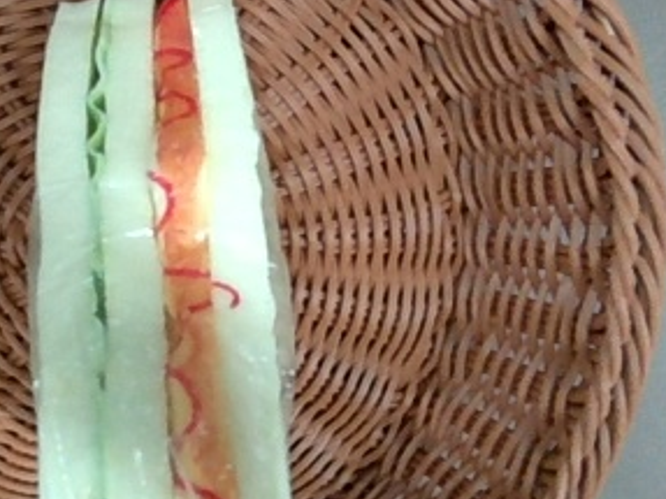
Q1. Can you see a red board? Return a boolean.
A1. false

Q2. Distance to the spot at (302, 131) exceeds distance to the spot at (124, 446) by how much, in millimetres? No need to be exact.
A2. about 84 mm

